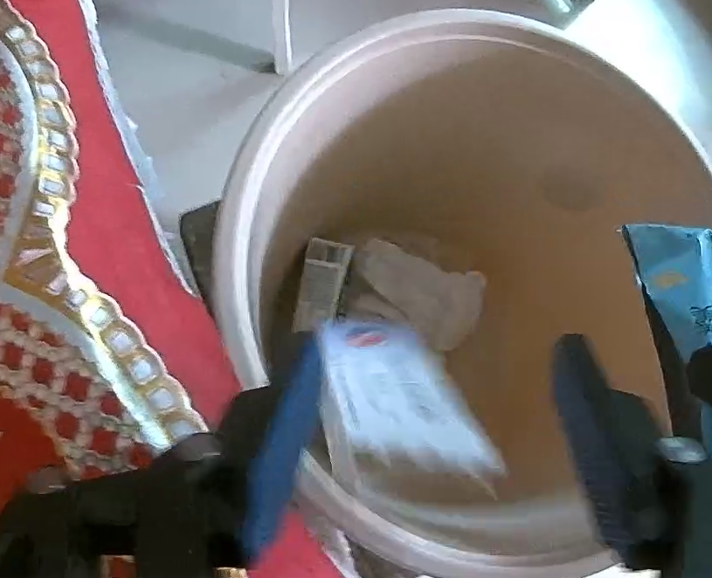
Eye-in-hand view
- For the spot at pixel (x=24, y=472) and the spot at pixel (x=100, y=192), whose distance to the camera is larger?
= spot at pixel (x=100, y=192)
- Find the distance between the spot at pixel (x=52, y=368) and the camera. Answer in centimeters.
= 12.4
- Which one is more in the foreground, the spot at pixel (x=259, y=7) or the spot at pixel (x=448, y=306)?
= spot at pixel (x=448, y=306)
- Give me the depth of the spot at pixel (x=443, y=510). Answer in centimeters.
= 27.5
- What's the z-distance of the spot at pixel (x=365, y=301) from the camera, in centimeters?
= 40.9
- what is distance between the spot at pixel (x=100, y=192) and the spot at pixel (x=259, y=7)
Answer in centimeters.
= 102.0
